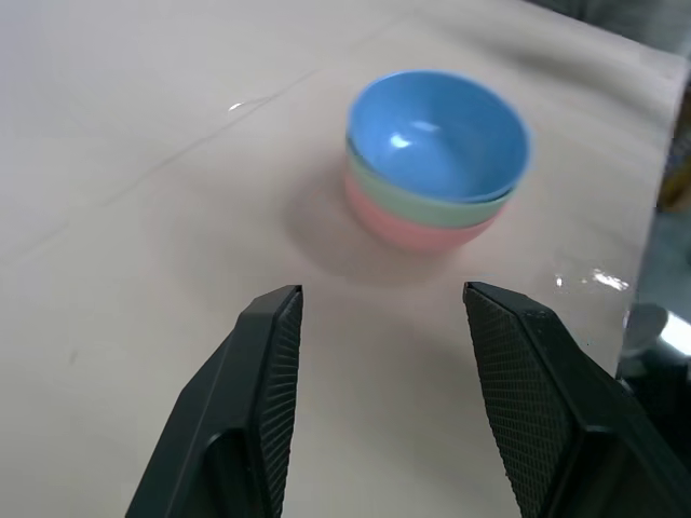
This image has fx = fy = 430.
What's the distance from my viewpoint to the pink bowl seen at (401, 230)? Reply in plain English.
From where the picture was taken, the pink bowl seen at (401, 230) is about 28.8 cm away.

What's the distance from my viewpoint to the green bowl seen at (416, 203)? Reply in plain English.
From where the picture was taken, the green bowl seen at (416, 203) is about 26.9 cm away.

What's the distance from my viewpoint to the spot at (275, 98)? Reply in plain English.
From where the picture was taken, the spot at (275, 98) is about 44.7 cm away.

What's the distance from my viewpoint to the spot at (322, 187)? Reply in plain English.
From where the picture was taken, the spot at (322, 187) is about 36.6 cm away.

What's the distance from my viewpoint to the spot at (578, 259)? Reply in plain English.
From where the picture was taken, the spot at (578, 259) is about 36.0 cm away.

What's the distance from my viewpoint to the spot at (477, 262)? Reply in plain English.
From where the picture was taken, the spot at (477, 262) is about 33.8 cm away.

